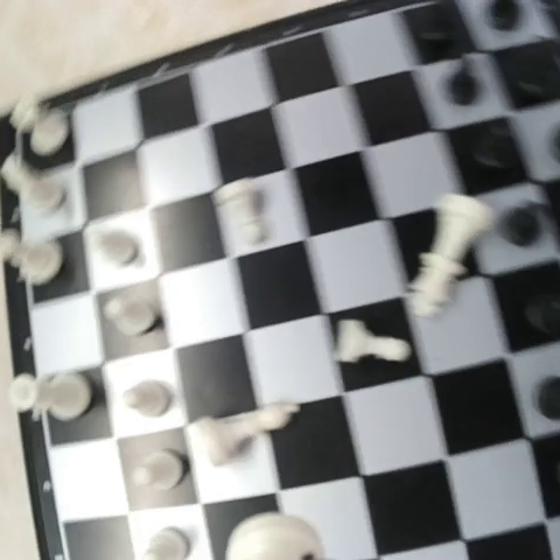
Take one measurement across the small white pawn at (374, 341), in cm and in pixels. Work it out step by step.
Real size ≈ 2.5 cm
Edge pixels: (338, 341), (405, 341)
Size in the image = 405 - 338 = 67 px
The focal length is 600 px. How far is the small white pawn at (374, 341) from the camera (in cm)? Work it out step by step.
Depth = focal length × real size / size in the image = 600 × 2.5 / 67 = 22.4 cm
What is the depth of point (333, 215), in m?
0.238
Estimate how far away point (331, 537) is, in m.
0.213
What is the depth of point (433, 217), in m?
0.230
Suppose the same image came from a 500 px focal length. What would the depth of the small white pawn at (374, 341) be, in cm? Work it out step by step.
Depth = focal length × real size / size in the image = 500 × 2.5 / 67 = 18.7 cm
